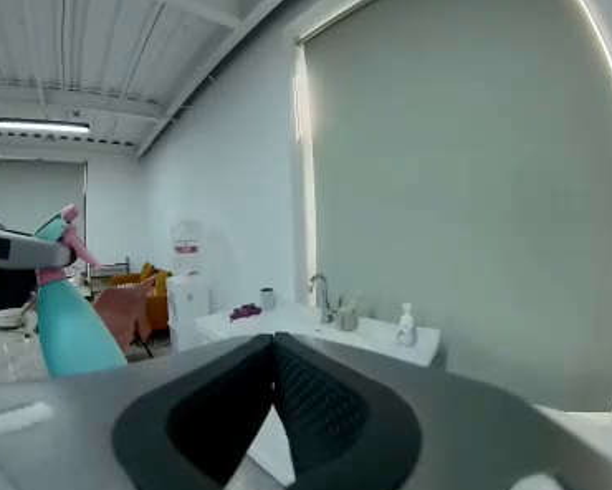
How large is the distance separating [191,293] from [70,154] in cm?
399.2

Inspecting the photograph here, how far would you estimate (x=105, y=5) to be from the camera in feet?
3.133

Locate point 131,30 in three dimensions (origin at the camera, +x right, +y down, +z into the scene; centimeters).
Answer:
(-140.3, -172.7, 129.2)

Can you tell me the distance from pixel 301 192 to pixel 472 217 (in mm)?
890

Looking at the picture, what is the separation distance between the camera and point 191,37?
1.552 metres

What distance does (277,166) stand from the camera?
148.0cm

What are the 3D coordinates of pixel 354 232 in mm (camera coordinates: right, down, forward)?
(257, -63, 1316)

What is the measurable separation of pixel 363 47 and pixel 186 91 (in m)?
1.922

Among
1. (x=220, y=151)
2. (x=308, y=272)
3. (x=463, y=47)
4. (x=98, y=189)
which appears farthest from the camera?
(x=98, y=189)

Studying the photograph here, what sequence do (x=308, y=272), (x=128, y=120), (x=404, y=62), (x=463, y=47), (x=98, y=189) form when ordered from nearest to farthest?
(x=463, y=47), (x=404, y=62), (x=308, y=272), (x=128, y=120), (x=98, y=189)

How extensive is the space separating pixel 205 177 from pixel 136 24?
4.888 ft

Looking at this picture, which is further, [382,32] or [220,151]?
[220,151]

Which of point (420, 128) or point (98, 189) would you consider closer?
point (420, 128)

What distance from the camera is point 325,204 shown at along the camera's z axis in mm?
1424

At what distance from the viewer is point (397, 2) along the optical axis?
3.103 feet

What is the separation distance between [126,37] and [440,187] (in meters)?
2.576

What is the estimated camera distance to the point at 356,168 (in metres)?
1.271

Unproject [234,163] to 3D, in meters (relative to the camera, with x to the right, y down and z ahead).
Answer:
(-0.556, -0.633, 1.816)

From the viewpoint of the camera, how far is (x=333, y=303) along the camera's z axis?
145.2cm

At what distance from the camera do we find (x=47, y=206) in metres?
3.011

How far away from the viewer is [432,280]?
1.075 metres

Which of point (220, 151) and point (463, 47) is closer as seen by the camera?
point (463, 47)

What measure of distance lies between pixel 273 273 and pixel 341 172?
0.736 m
